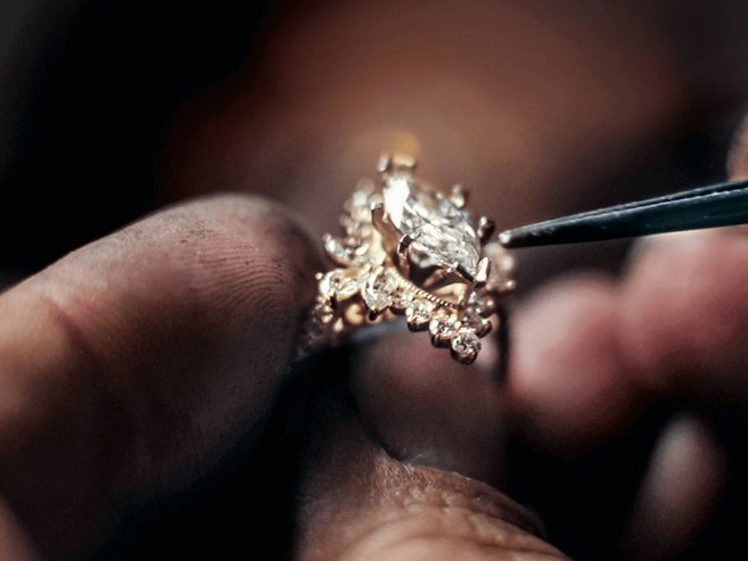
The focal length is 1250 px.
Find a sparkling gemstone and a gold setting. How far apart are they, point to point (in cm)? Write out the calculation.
Sparkling gemstone: at (430, 224), depth ≈ 9.8 cm
Gold setting: at (412, 264), depth ≈ 9.8 cm
Gap in the image plane ≈ 0.3 cm
Depth gap = 9.8 − 9.8 = 0.0 cm
Straight-line distance = √(gap in the image plane² + depth gap²) = √(0.3² + 0.0²) = 0.3 cm
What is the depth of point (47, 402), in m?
0.080
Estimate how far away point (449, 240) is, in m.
0.098
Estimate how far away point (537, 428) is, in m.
0.095
